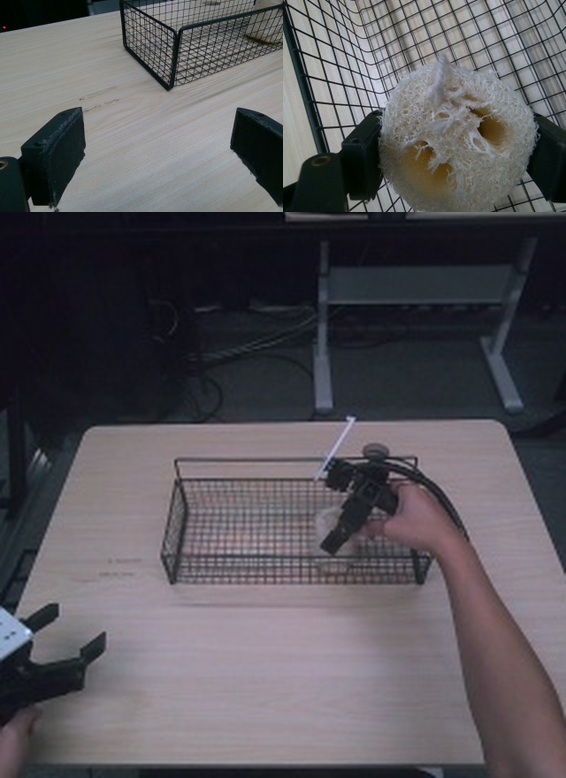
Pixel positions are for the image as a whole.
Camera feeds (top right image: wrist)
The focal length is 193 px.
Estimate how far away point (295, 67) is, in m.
0.088
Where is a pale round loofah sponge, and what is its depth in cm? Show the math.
Location: (454, 141)
Edge pixels: (382, 120), (528, 160)
Size in the image = sqrt((528 - 382)^2 + (160 - 120)^2) = 151 px
True size ≈ 5.1 cm
Distance from the camera = focal length * true size / size in the image = 193 * 5.1 / 151 = 6.5 cm
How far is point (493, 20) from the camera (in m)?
0.149
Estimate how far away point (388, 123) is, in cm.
6.3
